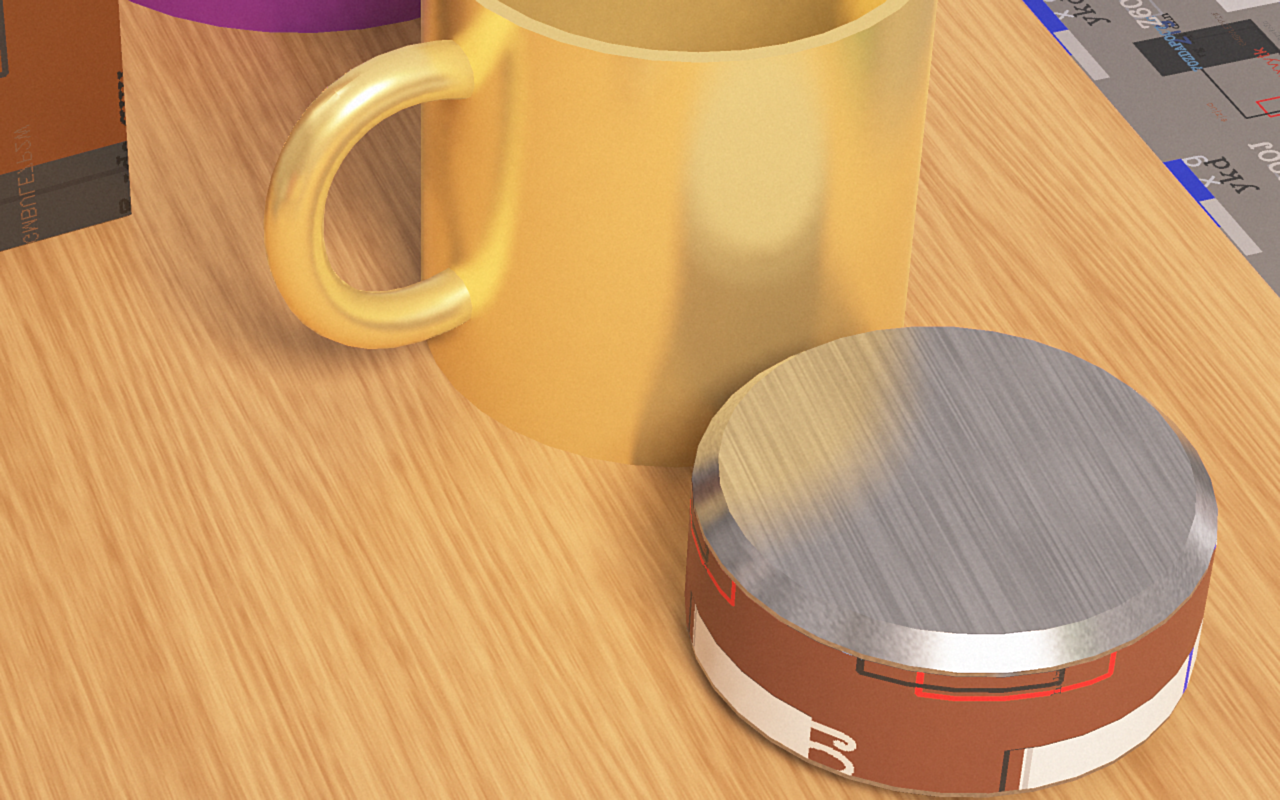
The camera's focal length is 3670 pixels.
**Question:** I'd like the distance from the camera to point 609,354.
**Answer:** 24.8 in

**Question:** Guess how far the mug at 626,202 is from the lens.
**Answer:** 24.0 in

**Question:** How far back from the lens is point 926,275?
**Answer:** 27.2 in

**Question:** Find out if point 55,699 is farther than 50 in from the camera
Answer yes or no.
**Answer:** no

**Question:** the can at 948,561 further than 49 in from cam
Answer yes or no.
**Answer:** no

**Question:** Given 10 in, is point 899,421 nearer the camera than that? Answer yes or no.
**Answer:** no

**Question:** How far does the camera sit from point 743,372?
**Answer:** 24.9 in

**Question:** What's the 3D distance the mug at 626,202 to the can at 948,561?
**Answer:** 3.3 in

